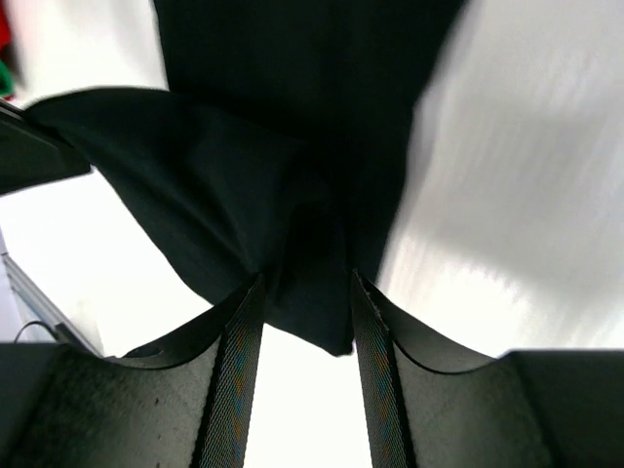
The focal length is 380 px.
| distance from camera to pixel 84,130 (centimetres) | 15.9 |
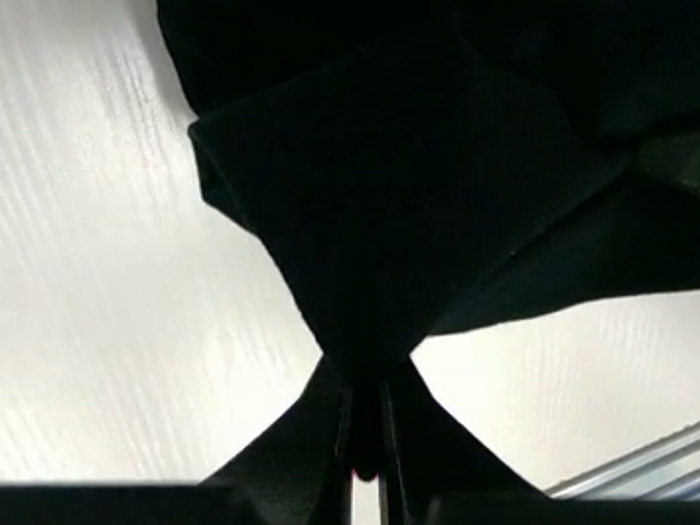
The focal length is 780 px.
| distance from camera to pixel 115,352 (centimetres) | 27.7 |
